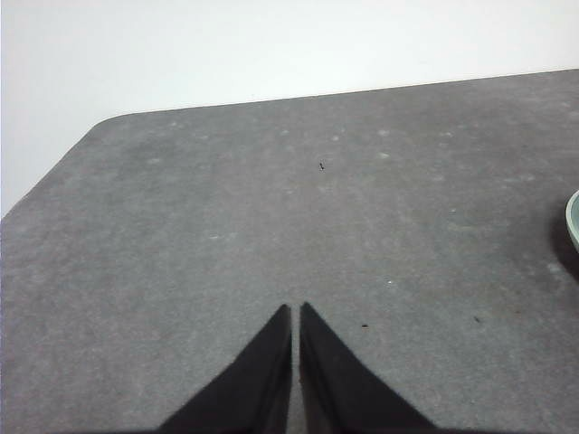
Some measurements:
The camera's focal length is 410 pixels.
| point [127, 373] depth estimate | 25cm |
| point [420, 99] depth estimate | 65cm |
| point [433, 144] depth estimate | 50cm |
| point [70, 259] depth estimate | 36cm |
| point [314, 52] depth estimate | 67cm |
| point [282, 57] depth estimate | 67cm |
